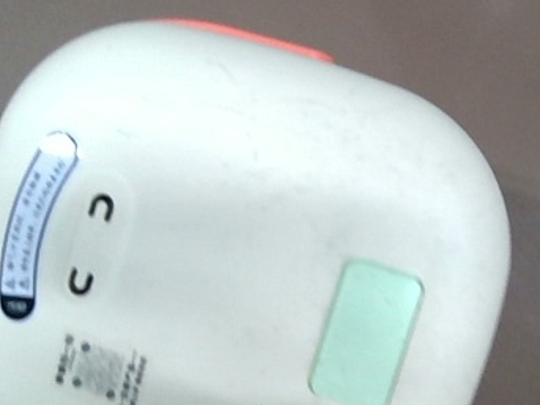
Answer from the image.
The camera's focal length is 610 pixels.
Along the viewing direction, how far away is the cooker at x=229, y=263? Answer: From the look of it, the cooker at x=229, y=263 is 20.1 centimeters from the camera.
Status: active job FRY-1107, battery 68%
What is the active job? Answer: The active job is FRY-1107.
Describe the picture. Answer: A blurry close-up shows a rounded white appliance, probably a rice cooker, with a pale green panel, a curved label, two black U-shaped marks and an orange-red piece at its edge, against a brownish-grey background.
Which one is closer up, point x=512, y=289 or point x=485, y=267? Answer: Between point x=512, y=289 and point x=485, y=267, the one more in the foreground is point x=485, y=267.
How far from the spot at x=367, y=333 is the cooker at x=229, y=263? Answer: The cooker at x=229, y=263 and the spot at x=367, y=333 sit about 5.0 centimeters from each other.
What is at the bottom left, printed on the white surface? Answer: A blurry square code
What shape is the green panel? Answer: It is a rectangle with rounded corners.
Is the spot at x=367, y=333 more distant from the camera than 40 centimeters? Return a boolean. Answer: false
